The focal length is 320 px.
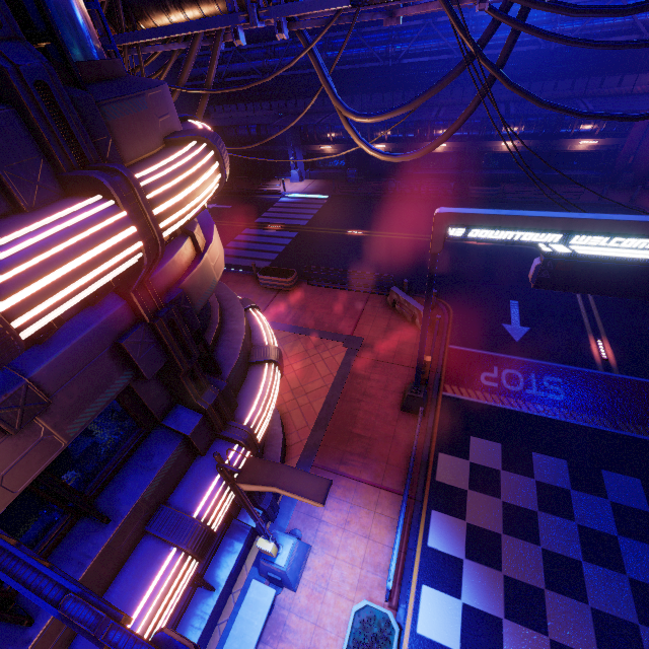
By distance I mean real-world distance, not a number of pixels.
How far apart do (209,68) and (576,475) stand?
15.6 m

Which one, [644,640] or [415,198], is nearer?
[644,640]

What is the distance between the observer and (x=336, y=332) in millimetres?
15219

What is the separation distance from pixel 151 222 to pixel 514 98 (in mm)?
29139

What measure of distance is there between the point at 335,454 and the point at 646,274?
9.11 m

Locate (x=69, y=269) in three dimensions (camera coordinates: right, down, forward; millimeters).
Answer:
(-2149, -466, 2734)

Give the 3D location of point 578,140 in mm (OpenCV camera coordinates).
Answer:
(18249, -13223, 23312)

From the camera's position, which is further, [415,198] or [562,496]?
[415,198]

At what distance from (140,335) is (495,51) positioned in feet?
91.4

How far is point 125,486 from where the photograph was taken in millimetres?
5043

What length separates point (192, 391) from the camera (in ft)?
17.9

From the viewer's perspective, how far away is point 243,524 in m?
8.78

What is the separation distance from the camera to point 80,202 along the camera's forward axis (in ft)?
10.0

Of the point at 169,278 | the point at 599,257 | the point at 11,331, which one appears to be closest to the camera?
the point at 11,331

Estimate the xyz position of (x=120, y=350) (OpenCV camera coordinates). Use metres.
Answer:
(-2.68, 0.34, 4.25)

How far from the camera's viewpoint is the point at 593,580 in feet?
25.9

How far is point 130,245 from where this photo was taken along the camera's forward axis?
128 inches

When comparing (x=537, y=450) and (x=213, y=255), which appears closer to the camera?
(x=213, y=255)

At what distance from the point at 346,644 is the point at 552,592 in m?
5.13

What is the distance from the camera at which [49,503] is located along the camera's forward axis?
4.42 m

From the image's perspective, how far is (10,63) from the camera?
262cm

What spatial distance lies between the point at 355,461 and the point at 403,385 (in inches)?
140

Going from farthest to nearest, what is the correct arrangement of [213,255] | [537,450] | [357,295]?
[357,295] > [537,450] > [213,255]
